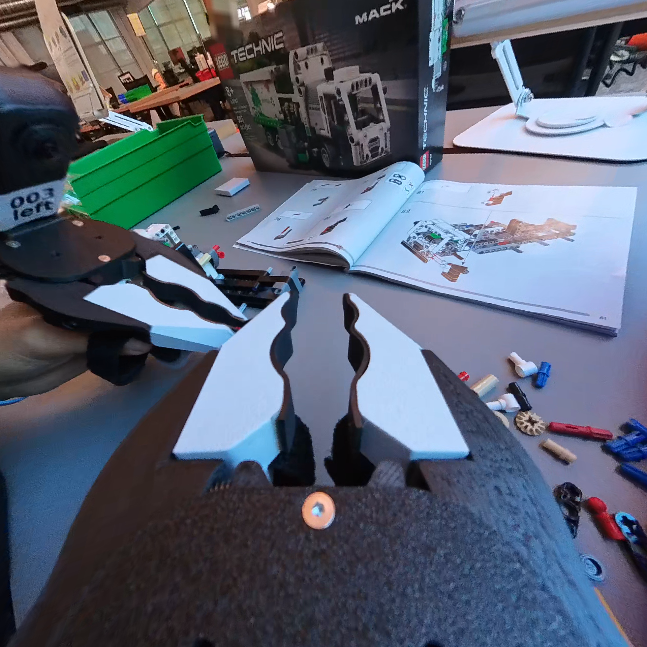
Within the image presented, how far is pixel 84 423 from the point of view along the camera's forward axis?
22.9cm

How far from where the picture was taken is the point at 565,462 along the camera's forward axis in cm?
13.3

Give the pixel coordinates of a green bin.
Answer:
[147, 171]

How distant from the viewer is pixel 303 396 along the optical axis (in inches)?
7.64

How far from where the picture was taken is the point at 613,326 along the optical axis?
0.16 metres

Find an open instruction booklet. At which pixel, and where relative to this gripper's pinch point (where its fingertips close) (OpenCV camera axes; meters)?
(455, 245), offset (0.122, -0.057, 0.098)

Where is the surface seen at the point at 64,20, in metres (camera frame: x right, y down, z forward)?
(-0.722, -0.845, 0.757)

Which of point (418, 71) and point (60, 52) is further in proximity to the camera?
point (60, 52)

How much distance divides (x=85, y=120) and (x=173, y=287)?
130.3 cm

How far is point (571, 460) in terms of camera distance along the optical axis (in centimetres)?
12.9

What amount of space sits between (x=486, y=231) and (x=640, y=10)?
0.18 metres

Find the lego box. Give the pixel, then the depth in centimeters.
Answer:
[332,87], 33.5 centimeters

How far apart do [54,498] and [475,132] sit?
610mm

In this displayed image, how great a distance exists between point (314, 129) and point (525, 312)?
0.38m

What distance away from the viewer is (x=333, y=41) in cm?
30.1

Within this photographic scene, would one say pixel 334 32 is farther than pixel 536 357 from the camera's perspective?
Yes

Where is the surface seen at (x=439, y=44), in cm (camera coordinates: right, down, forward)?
(11.8, -28.5, 27.8)

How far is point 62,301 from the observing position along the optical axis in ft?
0.49

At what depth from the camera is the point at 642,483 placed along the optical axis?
0.398ft
